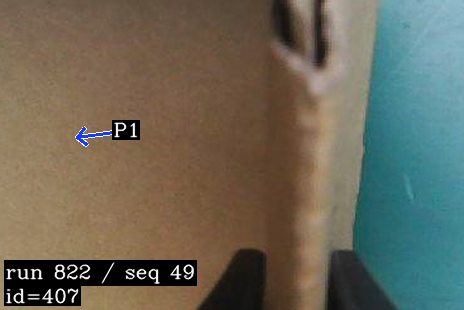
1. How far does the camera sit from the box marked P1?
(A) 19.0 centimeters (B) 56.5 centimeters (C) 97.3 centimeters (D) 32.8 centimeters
A
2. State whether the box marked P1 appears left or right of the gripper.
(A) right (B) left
B
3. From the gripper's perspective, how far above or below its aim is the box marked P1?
Up by 0.4 centimeters.
